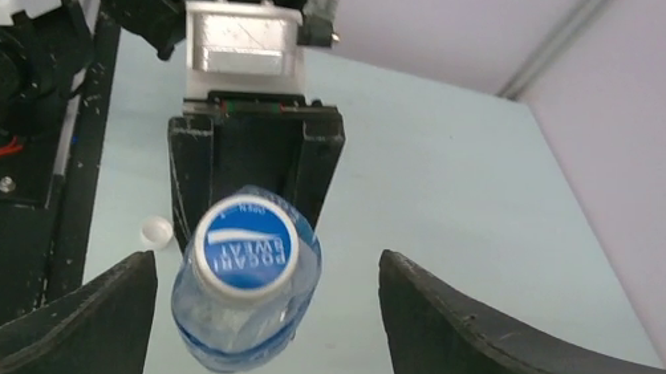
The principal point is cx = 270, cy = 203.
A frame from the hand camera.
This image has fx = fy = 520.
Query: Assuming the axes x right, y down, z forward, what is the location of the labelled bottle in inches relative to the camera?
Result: (-0.2, 0.7, 5.6)
